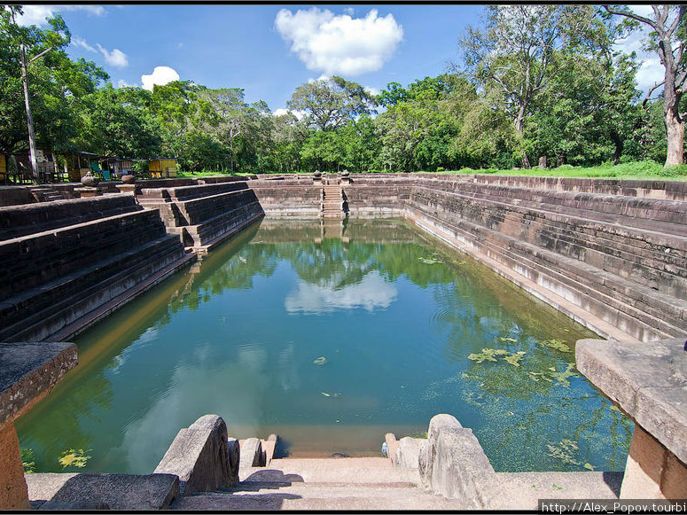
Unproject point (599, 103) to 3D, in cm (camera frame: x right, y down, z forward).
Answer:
(1277, -774, 1951)

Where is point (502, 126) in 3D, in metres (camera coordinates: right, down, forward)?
(7.89, -6.58, 19.25)

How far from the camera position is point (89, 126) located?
19486 millimetres

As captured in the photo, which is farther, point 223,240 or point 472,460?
point 223,240

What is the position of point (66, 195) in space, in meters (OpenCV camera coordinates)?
(-8.33, -1.87, 10.83)

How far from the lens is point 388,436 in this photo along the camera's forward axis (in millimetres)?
3683

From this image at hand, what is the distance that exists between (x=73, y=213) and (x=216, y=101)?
1132 inches

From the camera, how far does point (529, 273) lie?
789 cm

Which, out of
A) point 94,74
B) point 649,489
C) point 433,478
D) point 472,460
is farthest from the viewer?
point 94,74

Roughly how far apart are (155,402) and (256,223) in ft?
47.9

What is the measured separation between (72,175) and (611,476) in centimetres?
2371

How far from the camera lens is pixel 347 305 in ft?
24.3

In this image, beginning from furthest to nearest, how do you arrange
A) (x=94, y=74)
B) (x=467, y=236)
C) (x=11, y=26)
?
(x=94, y=74) > (x=11, y=26) > (x=467, y=236)

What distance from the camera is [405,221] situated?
1870cm

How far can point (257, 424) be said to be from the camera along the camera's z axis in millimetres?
4019

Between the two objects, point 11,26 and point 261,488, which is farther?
point 11,26

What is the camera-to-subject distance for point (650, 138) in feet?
72.0

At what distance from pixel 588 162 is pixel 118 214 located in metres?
23.4

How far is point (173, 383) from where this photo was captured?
15.3 ft

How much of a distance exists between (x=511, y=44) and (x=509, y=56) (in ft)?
1.50

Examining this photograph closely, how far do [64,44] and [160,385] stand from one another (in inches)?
1062

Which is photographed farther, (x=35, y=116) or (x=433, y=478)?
(x=35, y=116)

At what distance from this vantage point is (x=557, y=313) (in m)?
6.47
